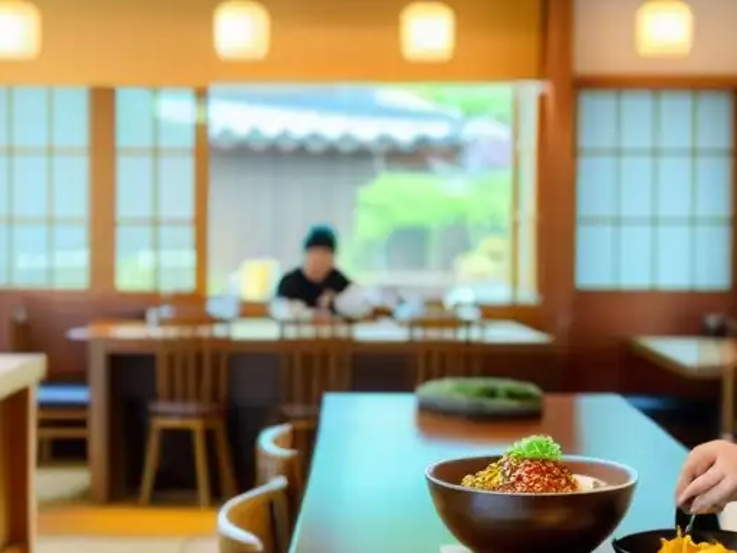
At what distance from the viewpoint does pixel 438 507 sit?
5.73ft

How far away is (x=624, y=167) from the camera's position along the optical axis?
25.5 feet

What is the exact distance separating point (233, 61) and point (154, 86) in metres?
0.45

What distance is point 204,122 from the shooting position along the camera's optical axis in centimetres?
780

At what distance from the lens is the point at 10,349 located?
7.65 meters

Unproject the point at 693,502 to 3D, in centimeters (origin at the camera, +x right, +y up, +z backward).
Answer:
(36, -25, -161)

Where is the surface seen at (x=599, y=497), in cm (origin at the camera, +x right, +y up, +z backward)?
(27, -26, -167)

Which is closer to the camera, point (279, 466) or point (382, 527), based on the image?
point (382, 527)

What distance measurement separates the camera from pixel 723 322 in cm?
759

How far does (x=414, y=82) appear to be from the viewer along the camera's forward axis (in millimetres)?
7640

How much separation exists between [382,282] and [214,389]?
3347 mm

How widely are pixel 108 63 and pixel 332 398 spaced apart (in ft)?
14.1

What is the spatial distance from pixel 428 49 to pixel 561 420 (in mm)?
2987

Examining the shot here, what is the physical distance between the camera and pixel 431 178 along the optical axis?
9595mm

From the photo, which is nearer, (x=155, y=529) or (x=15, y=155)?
(x=155, y=529)

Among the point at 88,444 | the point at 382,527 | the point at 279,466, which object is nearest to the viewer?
the point at 382,527

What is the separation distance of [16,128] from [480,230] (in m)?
3.24

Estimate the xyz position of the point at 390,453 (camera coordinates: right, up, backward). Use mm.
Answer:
(44, -359, -2910)

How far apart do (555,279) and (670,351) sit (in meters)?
0.97

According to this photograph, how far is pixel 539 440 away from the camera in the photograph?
6.57 ft

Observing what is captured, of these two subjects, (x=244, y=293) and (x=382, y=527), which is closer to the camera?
(x=382, y=527)

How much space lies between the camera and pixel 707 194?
781cm

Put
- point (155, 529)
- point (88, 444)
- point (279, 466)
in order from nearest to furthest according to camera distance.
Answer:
point (279, 466)
point (155, 529)
point (88, 444)
